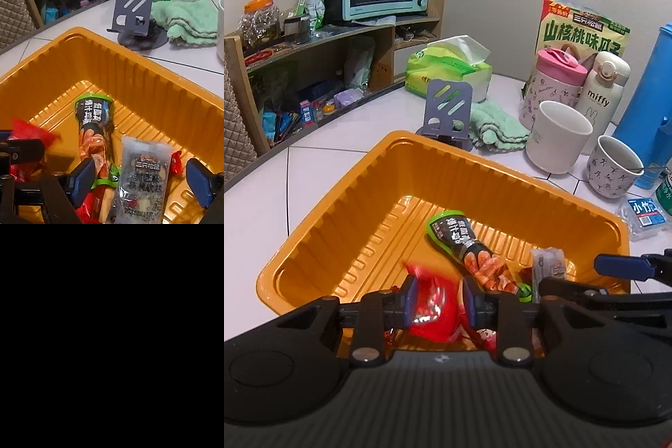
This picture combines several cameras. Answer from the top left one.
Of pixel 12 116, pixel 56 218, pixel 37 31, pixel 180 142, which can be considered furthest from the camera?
pixel 37 31

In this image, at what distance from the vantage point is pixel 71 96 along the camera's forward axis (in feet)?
1.040

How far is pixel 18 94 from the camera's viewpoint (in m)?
0.286

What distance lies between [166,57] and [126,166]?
0.195m

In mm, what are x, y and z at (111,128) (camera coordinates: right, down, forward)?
(-1, 18, 263)

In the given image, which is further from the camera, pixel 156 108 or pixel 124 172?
pixel 156 108

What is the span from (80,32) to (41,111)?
0.382ft

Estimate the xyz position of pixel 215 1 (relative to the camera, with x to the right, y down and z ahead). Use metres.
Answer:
(0.204, -0.224, 0.406)

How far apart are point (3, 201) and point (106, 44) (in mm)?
223

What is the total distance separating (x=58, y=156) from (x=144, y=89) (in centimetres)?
12.3

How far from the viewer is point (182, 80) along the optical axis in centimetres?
20.3

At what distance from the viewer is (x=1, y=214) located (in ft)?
0.208

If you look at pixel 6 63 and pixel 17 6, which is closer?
pixel 6 63

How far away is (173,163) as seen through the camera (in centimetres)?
20.7

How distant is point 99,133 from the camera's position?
224 mm

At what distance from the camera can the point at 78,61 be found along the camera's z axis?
0.316 metres

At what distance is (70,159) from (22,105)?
0.100 metres

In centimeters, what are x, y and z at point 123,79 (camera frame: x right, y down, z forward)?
(1.3, -3.6, 26.4)

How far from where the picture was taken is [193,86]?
7.68 inches

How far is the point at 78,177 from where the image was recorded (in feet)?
0.344

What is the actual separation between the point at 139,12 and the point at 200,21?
0.316ft

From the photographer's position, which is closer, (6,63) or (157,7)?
(157,7)

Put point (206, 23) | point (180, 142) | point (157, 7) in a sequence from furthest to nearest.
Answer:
point (157, 7), point (206, 23), point (180, 142)
